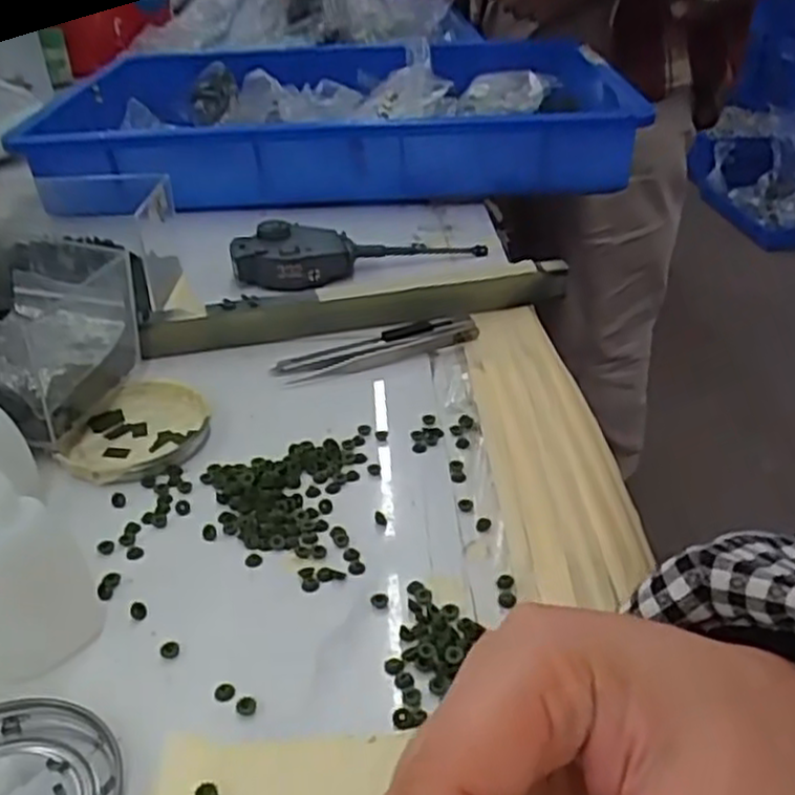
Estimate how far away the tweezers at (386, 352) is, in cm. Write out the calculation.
Edges: (278, 376), (474, 322)
Real span parallel to the image plane ≈ 12.6 cm
Apparent span = sqrt((474 - 278)^2 + (376 - 322)^2) = 203 px
Focal length ≈ 800 px
Depth = focal length * real span / apparent span = 800 * 12.6 / 203 = 49.7 cm
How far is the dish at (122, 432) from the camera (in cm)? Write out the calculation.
Edges: (62, 436), (208, 436)
Real span parallel to the image plane ≈ 7.7 cm
Apparent span = 208 - 62 = 146 px
Depth = focal length * real span / apparent span = 800 * 7.7 / 146 = 42.2 cm
